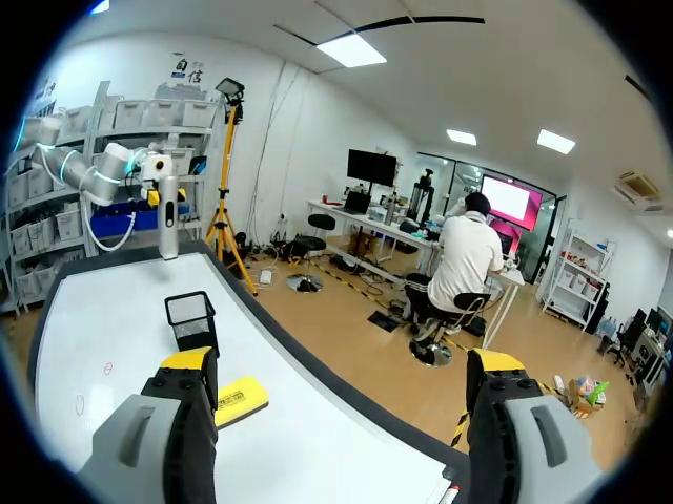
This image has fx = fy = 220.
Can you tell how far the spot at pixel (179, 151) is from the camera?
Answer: 1.26 meters.
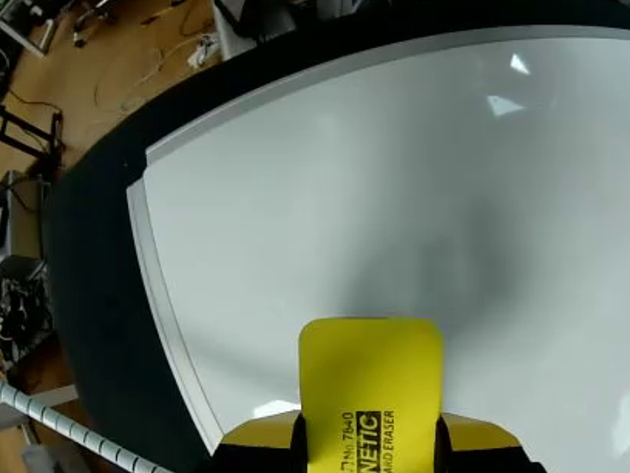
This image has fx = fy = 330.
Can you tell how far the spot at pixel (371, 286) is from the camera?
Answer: 0.17 meters.
